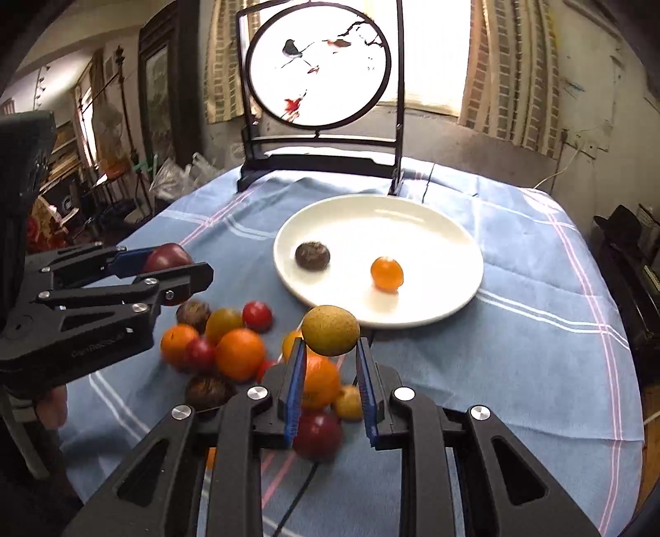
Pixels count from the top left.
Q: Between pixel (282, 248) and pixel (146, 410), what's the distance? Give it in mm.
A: It comes to 239 millimetres.
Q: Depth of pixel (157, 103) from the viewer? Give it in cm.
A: Its depth is about 107.1 centimetres.
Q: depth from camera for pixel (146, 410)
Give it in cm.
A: Roughly 16.9 centimetres.
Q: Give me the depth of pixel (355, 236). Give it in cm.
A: Around 35.6 centimetres.
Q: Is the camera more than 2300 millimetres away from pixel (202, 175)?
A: no
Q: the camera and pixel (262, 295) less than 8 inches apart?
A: no
